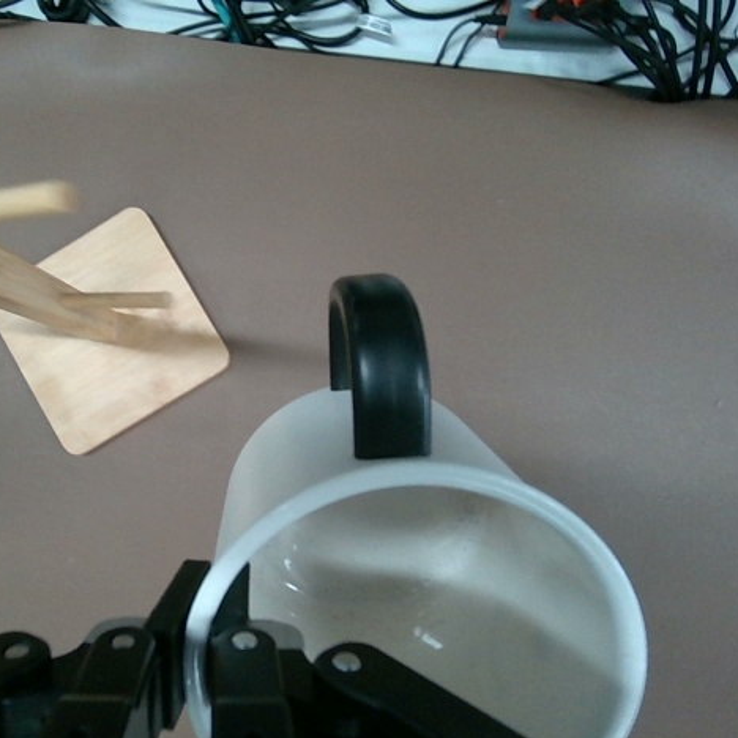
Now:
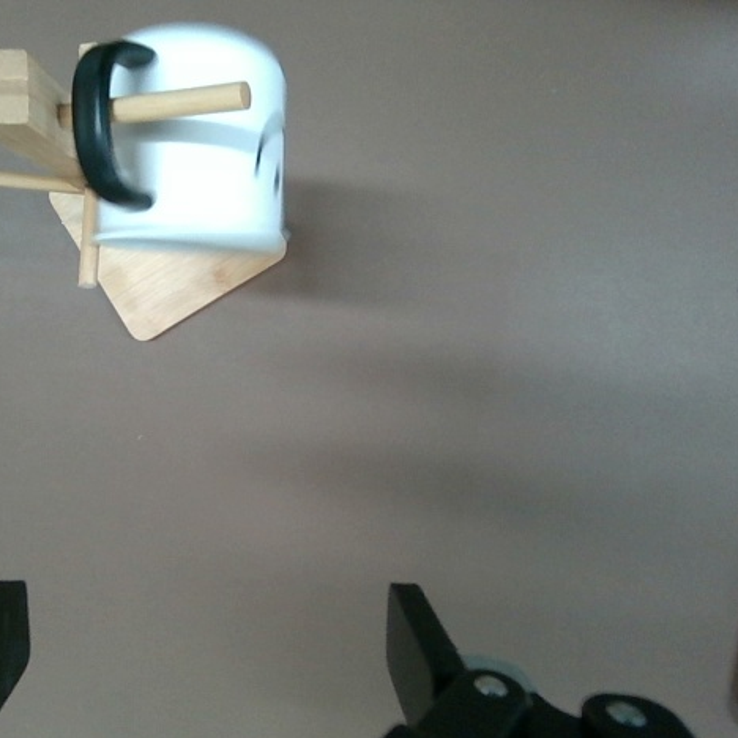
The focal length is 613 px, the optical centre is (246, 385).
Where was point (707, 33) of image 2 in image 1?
[649, 149]
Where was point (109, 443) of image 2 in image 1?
[37, 567]
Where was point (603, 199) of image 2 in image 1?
[561, 308]
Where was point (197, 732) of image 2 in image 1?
out of view
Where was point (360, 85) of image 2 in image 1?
[304, 196]
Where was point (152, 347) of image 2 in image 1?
[87, 462]
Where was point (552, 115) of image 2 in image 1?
[502, 225]
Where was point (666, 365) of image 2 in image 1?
[647, 484]
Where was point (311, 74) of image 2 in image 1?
[255, 186]
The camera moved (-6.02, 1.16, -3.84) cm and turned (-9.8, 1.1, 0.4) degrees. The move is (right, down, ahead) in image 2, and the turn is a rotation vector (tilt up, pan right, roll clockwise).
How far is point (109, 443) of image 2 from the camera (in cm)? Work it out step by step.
Same point in image 1: (37, 567)
Lens distortion: small
Without the rotation = (37, 567) rotated by (9.8, -1.1, -0.4) degrees = (32, 460)
Disparity in x = 32 - 109 = -77 px
Pixels from centre = 32 - 246 = -214 px
Depth = (focal length × move right - pixels from centre × move ahead) / disparity = (613 × (-6.02) - (-214) × (-3.84)) / (-77) = (-3690.26 - 821.76) / (-77) = -4512.02 / (-77) = 58.6 cm
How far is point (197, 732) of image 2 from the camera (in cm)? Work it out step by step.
Same point in image 1: out of view, so can't triangulate
Estimated depth ≈ 60.5 cm
